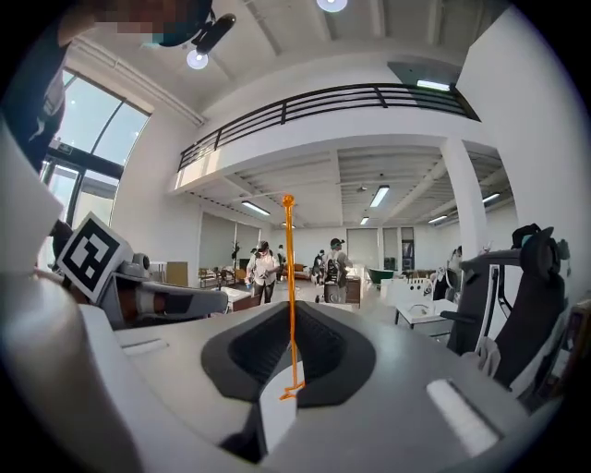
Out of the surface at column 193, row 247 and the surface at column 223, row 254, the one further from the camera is the surface at column 223, row 254.
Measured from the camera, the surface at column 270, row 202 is 4.04 metres away.
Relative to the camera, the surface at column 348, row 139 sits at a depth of 1.32 metres.
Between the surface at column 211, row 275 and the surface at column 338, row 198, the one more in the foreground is the surface at column 338, row 198.
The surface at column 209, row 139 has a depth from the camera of 2.47 metres.
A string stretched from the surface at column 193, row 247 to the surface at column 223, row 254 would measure 1.24 metres.
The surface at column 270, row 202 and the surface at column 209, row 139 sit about 2.28 metres from each other.
